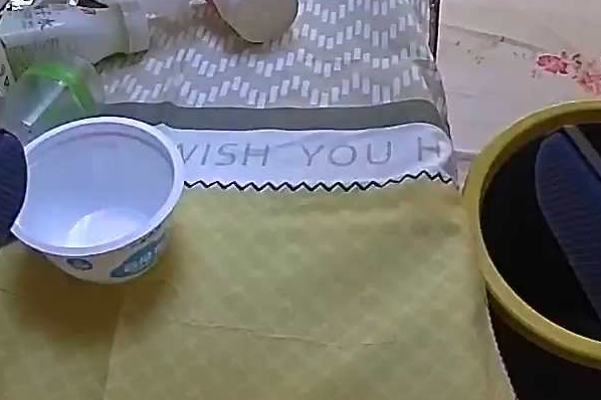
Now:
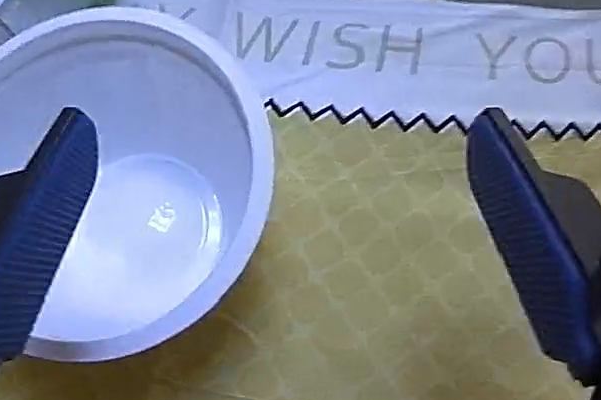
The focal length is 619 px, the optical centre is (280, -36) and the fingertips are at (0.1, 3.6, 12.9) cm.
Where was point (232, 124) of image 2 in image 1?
[165, 174]
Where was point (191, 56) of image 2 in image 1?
[146, 140]
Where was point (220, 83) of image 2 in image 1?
[162, 154]
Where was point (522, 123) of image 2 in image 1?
[326, 184]
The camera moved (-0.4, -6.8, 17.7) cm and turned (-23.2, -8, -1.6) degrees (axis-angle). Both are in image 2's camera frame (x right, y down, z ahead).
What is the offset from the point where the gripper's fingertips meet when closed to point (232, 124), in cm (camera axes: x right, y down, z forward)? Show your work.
Match in image 1: (165, 174)
Lens distortion: too large to triangulate
Depth by eye ≈ 16.1 cm
Right of the camera = (x - centre x) · depth / focal length = (232 - 280) · 16.1 / 619 = -1.2 cm
Down from the camera = (y - centre y) · depth / focal length = (124 - (-36)) · 16.1 / 619 = 4.2 cm
From the fingertips = (right, down, depth) - fingertips = (-1.2, 4.2, 16.1) - (0.1, 3.6, 12.9) = (-1.3, 0.6, 3.2) cm
Is that point where the fingertips would close? no
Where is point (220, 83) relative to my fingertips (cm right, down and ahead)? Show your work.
Match in image 1: (162, 154)
Lens distortion: small
Corrected for the turn = (162, 154) rotated by (23.2, 8, 1.6) degrees = (252, -106)
Parallax in y = -106 - 83 = -189 px
Pixels from centre = -106 - (-36) = -70 px
Depth = (focal length · move down - pixels from centre · move ahead) / parallax = (619 · (-6.8) - (-70) · 17.7) / (-189) = (-4209.2 - (-1239)) / (-189) = -2970.2 / (-189) = 15.7 cm
Right of the camera = (x - centre x) · depth / focal length = (220 - 280) · 15.7 / 619 = -1.5 cm
Down from the camera = (y - centre y) · depth / focal length = (83 - (-36)) · 15.7 / 619 = 3.0 cm
From the fingertips = (right, down, depth) - fingertips = (-1.5, 3.0, 15.7) - (0.1, 3.6, 12.9) = (-1.6, -0.6, 2.8) cm
Is that point where the fingertips would close? no
